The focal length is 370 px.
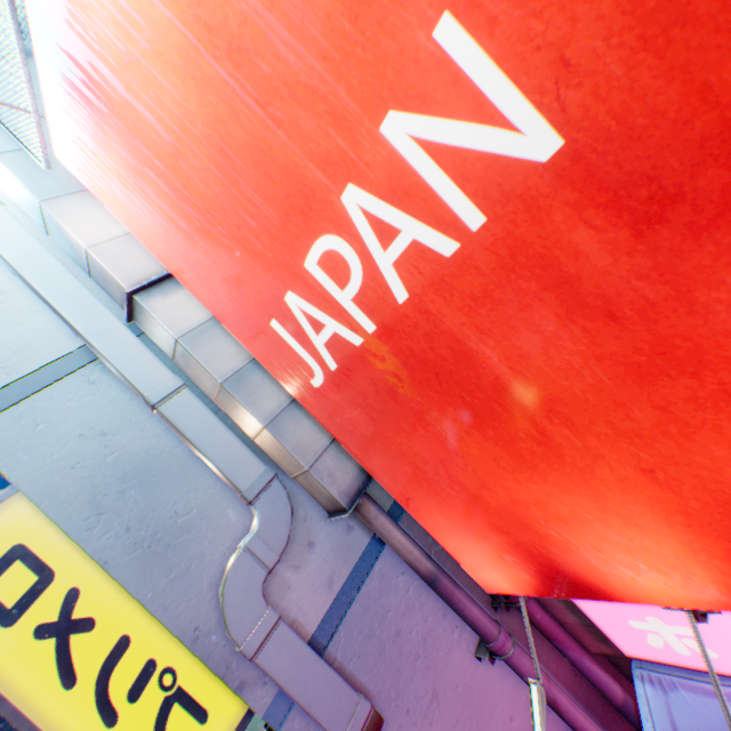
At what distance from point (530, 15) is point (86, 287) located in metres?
3.48

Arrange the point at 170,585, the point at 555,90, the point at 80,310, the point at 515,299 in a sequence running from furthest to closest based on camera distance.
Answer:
the point at 80,310 > the point at 170,585 > the point at 515,299 > the point at 555,90

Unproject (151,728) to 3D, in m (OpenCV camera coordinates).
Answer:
(-1.50, 2.54, 2.56)

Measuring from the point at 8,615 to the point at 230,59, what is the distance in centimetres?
362

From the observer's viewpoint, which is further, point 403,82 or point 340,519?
point 340,519

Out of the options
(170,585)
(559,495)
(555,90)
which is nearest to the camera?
(555,90)

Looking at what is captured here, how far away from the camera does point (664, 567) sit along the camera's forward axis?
1891mm

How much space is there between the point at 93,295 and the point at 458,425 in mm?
3119

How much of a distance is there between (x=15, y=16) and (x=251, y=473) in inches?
129

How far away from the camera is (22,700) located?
2.34 m

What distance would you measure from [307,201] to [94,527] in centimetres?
266

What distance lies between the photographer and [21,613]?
2.49 metres

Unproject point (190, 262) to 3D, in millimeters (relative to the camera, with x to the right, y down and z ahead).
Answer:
(-1284, -757, 2676)

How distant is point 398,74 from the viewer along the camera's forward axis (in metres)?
1.28

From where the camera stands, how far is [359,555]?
3404mm

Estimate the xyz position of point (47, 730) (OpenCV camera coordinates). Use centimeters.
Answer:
(-203, 233, 234)

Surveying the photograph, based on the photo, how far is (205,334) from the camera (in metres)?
3.09

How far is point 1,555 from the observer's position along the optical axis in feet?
8.39

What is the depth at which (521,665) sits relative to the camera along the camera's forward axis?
3.35 metres

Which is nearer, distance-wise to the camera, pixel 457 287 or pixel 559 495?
pixel 457 287

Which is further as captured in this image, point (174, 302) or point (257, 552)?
point (174, 302)

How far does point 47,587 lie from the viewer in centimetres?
260

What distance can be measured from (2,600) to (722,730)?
225 inches
